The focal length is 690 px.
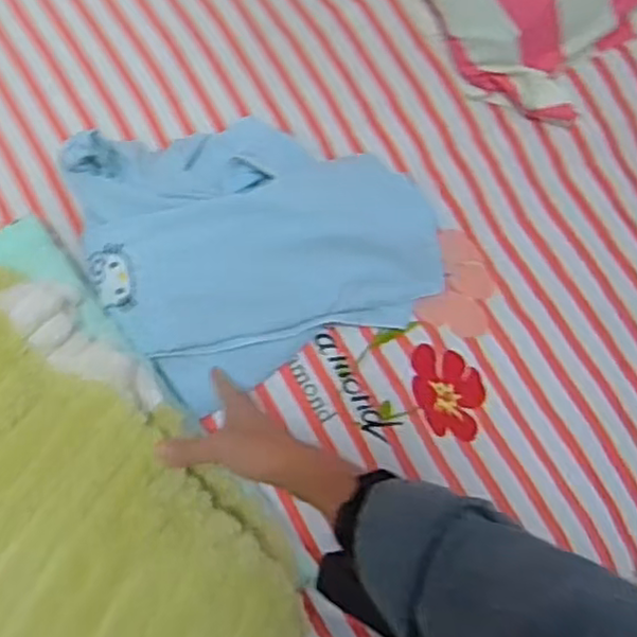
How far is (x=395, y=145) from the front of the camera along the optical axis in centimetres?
79.8

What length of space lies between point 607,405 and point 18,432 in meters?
0.612

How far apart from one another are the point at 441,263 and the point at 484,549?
1.394ft

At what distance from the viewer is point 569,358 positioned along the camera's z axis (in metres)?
0.835

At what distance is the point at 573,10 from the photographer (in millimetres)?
817

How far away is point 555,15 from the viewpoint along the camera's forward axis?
2.595 feet

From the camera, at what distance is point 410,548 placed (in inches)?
17.10

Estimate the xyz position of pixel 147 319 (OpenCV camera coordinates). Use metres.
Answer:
(-0.175, 0.000, 0.676)

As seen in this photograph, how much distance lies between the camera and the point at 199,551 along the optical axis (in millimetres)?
539

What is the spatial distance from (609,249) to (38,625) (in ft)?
2.286

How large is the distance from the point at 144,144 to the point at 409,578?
0.500 m

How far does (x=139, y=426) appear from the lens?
1.818ft

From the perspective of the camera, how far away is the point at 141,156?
0.710 meters

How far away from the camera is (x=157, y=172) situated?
2.297ft

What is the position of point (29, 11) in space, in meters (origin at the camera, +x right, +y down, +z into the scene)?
(-0.335, -0.359, 0.707)

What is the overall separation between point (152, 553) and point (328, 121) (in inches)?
19.61

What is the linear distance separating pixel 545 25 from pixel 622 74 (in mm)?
127

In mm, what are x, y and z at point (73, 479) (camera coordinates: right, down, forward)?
(-190, 122, 516)
